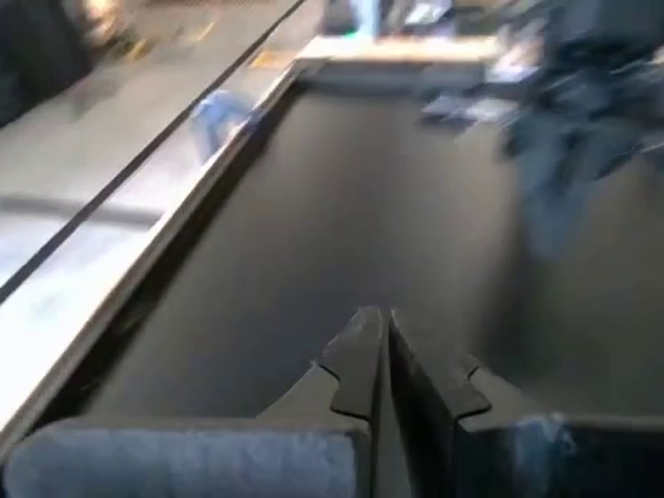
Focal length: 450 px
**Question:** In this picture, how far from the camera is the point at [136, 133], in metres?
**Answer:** 2.447 m

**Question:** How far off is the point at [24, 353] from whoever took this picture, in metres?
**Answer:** 1.453 m

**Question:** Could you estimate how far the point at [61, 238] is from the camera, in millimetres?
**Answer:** 1857 mm

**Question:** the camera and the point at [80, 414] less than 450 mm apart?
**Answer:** Yes

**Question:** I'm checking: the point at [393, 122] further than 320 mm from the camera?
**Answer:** Yes

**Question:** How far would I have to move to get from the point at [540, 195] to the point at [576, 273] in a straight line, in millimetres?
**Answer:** 132 mm

